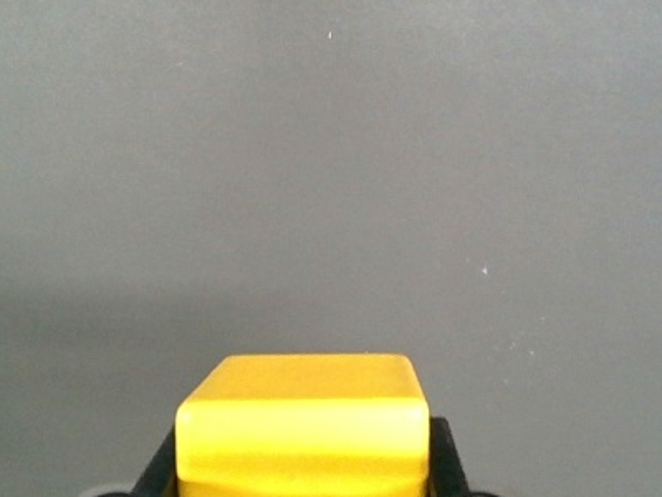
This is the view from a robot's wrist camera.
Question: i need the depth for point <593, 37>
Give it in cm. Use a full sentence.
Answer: From the lens, point <593, 37> is about 50.5 cm away.

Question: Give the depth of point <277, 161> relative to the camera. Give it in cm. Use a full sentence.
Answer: The distance between the lens and point <277, 161> is 53.5 cm.

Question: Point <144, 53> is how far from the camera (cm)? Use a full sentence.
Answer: The depth at point <144, 53> is 52.1 cm.

